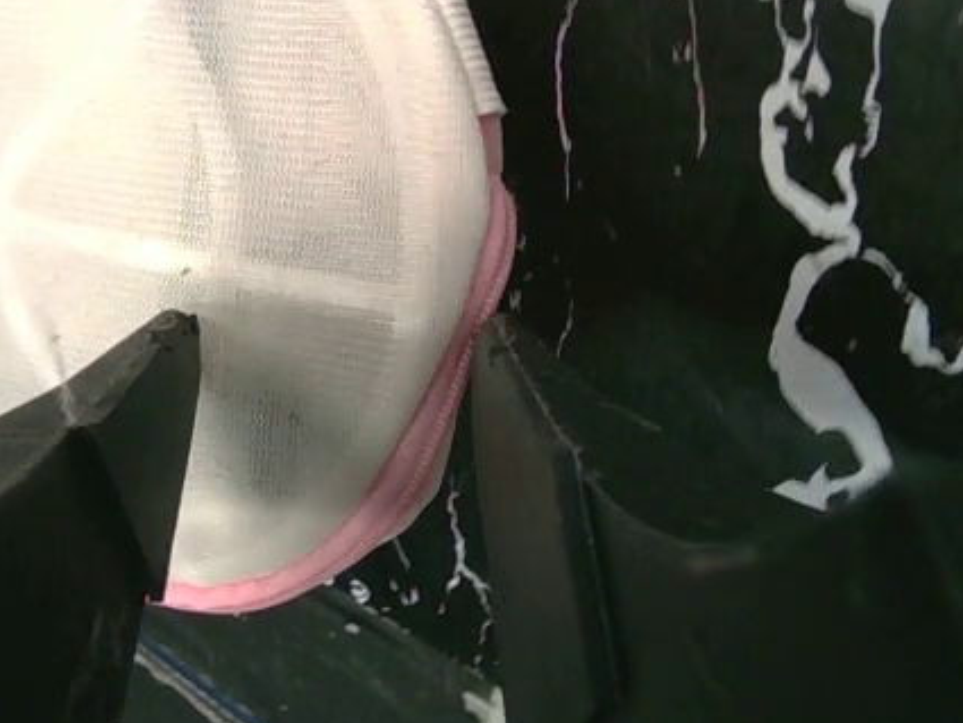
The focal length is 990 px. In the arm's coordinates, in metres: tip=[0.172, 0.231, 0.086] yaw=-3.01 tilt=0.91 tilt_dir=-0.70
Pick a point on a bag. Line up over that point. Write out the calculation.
Bag: pixel (114, 96)
Going straight down, the gripper lands at: (328, 334)
Error right in the picture ≈ -0.032 m
Error up in the picture ≈ 0.034 m
Picture right, in the arm's axes = (cos(yaw), sin(yaw)) = (cos(-3.01), sin(-3.01)) = (-0.991, -0.131)
Picture up, in the arm's axes = (-sin(yaw), cos(yaw)) = (0.131, -0.991)
Move = error right × picture right + error up × picture up = -0.032 × (-0.991, -0.131) + 0.034 × (0.131, -0.991) = (0.036, -0.030) m
Goal = tip + move = (0.172, 0.231) + (0.036, -0.030) = (0.208, 0.201) m
Distance to move = √(0.036² + (-0.030)²) = 0.047 m
Lined up to begin with (within 0.02 m)? 0.047 ≥ 0.02, so no
